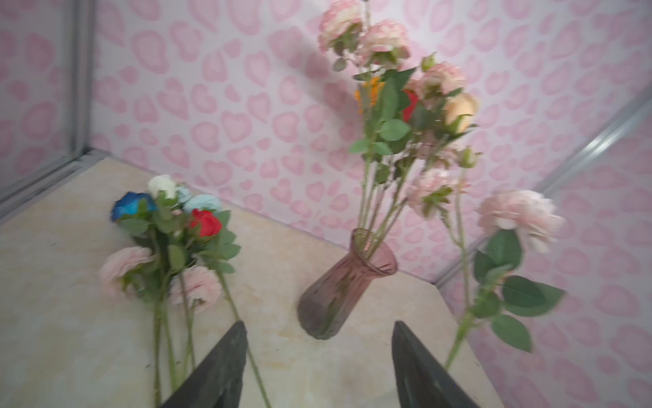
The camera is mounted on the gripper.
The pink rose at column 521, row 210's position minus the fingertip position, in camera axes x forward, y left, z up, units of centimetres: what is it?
(15.4, -22.3, 4.4)
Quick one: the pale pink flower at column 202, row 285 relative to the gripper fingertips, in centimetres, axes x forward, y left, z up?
(28.9, 19.1, -7.7)
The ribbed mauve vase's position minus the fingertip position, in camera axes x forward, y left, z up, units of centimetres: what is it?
(33.4, -2.3, -12.0)
